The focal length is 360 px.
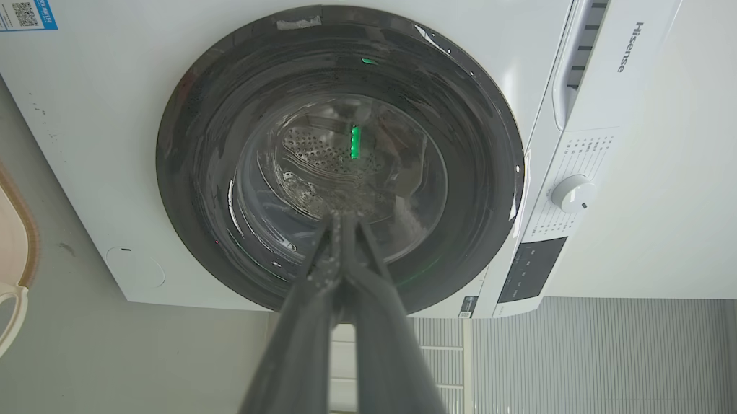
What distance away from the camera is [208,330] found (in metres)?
1.169

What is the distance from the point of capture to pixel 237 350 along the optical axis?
4.618 feet

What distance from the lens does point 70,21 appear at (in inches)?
15.55

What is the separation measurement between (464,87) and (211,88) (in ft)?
0.962

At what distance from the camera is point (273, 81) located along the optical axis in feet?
1.339

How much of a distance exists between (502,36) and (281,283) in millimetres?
473

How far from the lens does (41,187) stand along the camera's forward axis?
1.798ft

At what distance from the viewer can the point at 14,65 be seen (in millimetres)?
433

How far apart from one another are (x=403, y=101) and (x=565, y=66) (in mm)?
193

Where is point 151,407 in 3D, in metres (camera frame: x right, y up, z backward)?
(-0.551, -0.511, -0.866)

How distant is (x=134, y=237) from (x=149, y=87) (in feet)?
1.012

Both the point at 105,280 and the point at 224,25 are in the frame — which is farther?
the point at 105,280

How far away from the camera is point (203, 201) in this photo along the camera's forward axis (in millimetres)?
501

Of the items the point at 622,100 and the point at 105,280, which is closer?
the point at 622,100

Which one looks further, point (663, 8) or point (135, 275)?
point (135, 275)

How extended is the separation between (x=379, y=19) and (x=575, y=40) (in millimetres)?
225

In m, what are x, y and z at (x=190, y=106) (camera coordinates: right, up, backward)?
(-0.216, 0.123, -0.417)

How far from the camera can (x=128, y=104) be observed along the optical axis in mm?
456

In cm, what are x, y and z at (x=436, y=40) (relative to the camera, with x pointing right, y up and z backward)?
(7.2, 17.8, -37.6)

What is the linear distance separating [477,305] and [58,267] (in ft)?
2.526

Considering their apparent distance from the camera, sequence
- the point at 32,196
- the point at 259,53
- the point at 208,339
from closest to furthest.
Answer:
the point at 259,53 < the point at 32,196 < the point at 208,339

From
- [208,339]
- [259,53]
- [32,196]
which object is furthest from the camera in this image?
[208,339]

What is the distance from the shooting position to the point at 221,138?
45.3 cm
